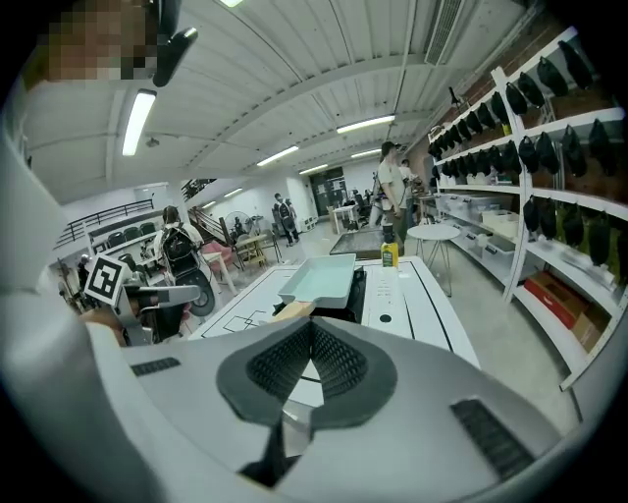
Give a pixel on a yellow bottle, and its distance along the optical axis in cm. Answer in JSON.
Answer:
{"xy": [390, 256], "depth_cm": 45.1}

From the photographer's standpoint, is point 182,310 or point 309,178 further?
point 309,178

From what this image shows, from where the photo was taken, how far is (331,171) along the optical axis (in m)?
5.147

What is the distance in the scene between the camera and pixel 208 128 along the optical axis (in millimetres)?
1907

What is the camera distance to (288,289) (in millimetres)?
369

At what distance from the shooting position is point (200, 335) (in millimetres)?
402

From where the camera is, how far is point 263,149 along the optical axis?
3.571 m

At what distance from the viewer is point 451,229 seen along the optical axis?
1.105 metres

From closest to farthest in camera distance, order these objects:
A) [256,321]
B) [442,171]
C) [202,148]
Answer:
[256,321]
[442,171]
[202,148]

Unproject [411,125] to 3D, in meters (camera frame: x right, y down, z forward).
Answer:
(2.764, -3.445, 3.034)

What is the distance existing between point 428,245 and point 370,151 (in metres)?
3.885

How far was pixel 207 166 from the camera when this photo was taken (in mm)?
3347

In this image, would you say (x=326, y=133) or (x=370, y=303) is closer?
(x=370, y=303)

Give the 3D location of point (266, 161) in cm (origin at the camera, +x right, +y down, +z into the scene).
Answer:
(-124.6, -224.1, 348.8)

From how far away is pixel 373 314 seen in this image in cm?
27.5

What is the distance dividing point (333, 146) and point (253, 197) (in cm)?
342.9

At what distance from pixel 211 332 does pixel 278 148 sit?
4648mm

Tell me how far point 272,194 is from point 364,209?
131.88 inches
